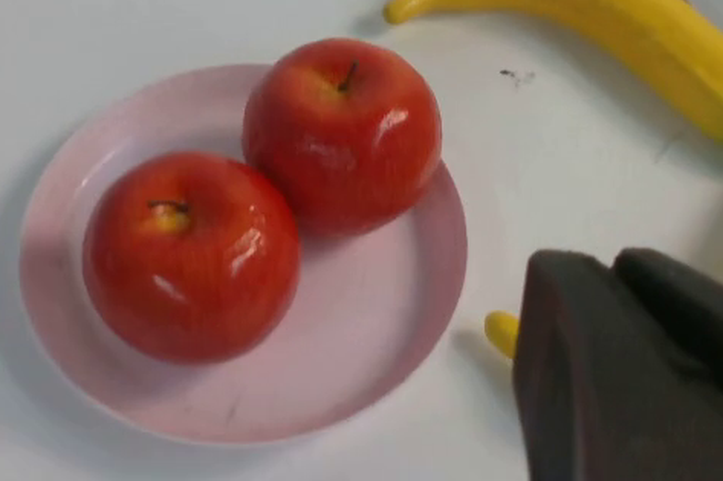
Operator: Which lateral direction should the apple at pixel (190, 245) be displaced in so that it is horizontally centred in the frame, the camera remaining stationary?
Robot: Right.
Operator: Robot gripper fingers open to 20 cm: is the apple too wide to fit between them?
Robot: No.
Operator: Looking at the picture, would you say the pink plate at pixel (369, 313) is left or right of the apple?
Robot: Right.
